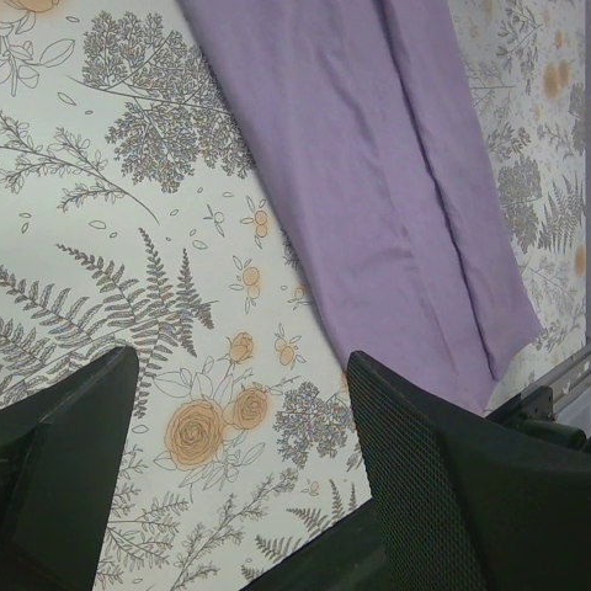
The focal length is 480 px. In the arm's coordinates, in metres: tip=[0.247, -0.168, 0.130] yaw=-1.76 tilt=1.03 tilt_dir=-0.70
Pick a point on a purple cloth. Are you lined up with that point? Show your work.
Purple cloth: pixel (346, 91)
Where the gripper would land if lowered vertically: (93, 330)
Gap right in the picture: about 0.175 m
Gap up in the picture: about 0.157 m
Picture right, in the arm's axes = (cos(yaw), sin(yaw)) = (cos(-1.76), sin(-1.76)) = (-0.188, -0.982)
Picture up, in the arm's axes = (-sin(yaw), cos(yaw)) = (0.982, -0.188)
Move = gap right * picture right + gap up * picture up = 0.175 * (-0.188, -0.982) + 0.157 * (0.982, -0.188) = (0.121, -0.201) m
New position = tip + move = (0.247, -0.168) + (0.121, -0.201) = (0.368, -0.369) m
Length of the move = sqrt(0.121^2 + (-0.201)^2) = 0.235 m
Lined up (within 0.02 m)? 0.235 >= 0.02, so no
